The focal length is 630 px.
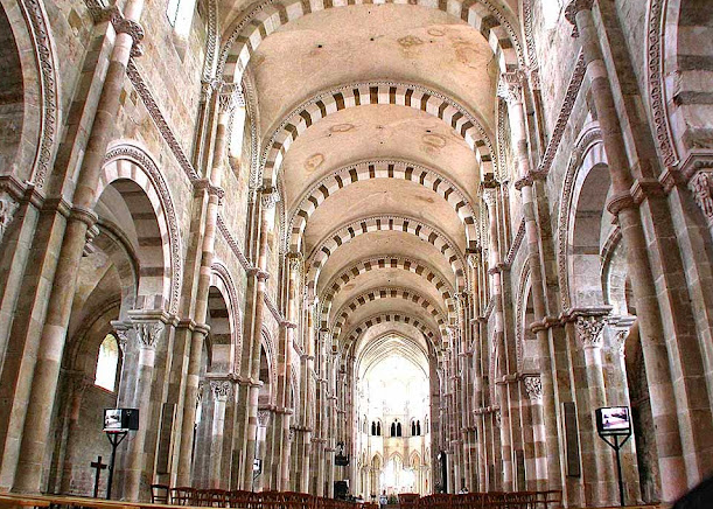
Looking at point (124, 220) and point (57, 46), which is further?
point (124, 220)

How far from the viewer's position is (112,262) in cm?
1741

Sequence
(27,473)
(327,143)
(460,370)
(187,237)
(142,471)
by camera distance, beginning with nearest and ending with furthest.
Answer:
(27,473), (142,471), (187,237), (327,143), (460,370)

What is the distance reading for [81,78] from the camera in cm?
923

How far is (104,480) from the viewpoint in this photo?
2098 cm

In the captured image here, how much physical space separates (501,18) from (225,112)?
290 inches

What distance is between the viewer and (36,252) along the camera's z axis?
807 centimetres

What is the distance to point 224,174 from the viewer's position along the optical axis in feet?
53.5

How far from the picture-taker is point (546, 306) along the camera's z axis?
12.4m

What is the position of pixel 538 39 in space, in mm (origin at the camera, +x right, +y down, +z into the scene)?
(4156, -4915, 14398)

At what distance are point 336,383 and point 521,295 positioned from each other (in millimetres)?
23973

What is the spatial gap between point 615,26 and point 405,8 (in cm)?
964

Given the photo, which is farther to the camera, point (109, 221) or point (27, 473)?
point (109, 221)

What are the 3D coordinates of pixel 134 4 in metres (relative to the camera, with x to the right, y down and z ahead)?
(-3.57, -4.03, 10.19)

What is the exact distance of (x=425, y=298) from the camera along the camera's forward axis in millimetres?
37921

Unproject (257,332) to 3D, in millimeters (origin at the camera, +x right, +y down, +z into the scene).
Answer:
(-2835, 2218, 18078)

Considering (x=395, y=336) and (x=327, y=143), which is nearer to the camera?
(x=327, y=143)

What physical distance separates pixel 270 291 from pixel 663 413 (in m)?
15.5

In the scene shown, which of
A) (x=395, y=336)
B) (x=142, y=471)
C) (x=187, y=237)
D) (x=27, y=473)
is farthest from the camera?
(x=395, y=336)

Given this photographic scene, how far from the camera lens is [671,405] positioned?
7.16m

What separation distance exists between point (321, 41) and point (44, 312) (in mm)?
13119

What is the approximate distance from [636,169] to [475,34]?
11187 mm

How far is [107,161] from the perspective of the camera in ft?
32.5
